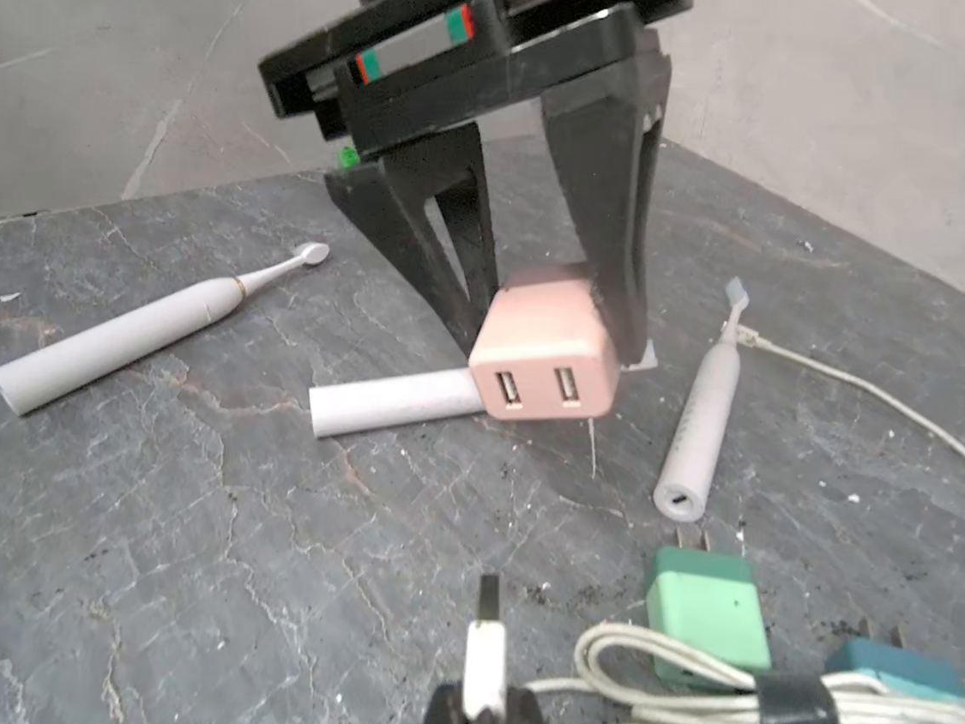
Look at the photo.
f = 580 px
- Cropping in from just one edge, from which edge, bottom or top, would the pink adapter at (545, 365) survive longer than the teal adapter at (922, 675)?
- bottom
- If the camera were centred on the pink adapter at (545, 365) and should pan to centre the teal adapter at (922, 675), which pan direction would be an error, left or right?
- left
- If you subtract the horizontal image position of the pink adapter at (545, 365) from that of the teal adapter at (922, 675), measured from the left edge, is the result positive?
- yes
